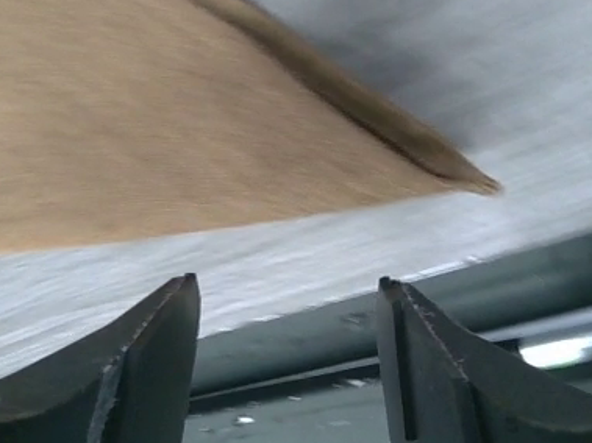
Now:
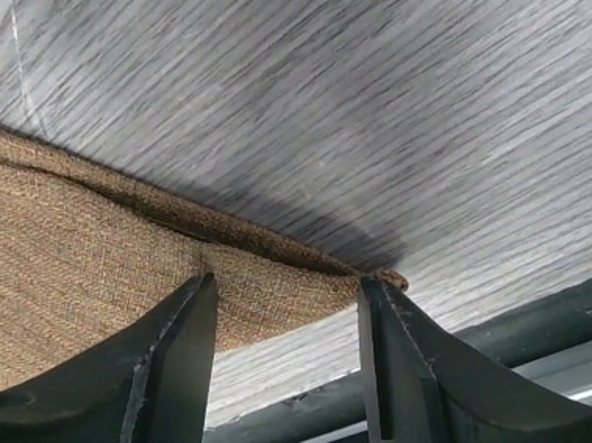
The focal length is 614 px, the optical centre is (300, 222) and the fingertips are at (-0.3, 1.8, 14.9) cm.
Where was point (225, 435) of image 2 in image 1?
[277, 342]
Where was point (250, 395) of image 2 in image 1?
[310, 289]
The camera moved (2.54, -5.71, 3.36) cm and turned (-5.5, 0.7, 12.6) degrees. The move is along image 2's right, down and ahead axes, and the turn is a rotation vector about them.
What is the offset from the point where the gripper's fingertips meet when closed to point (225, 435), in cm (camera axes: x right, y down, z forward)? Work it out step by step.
In image 1: (277, 342)
Lens distortion: small
With the camera's turn undone = (277, 342) rotated by (5.5, -0.7, -12.6) degrees = (290, 285)
Shift in y = 285 - 435 = -150 px
Pixels from centre = 285 - 222 = 63 px
Depth = (focal length * move down - pixels from centre * move ahead) / shift = (614 * (-5.71) - 63 * 3.36) / (-150) = (-3505.94 - 211.68) / (-150) = -3717.62 / (-150) = 24.8 cm
Right of the camera = (x - centre x) * depth / focal length = (225 - 300) * 24.8 / 614 = -3.0 cm
Down from the camera = (y - centre y) * depth / focal length = (435 - 222) * 24.8 / 614 = 8.6 cm
From the fingertips = (right, down, depth) - fingertips = (-3.0, 8.6, 24.8) - (-0.3, 1.8, 14.9) = (-2.7, 6.8, 9.9) cm
Would closing now pinch that exact spot? no
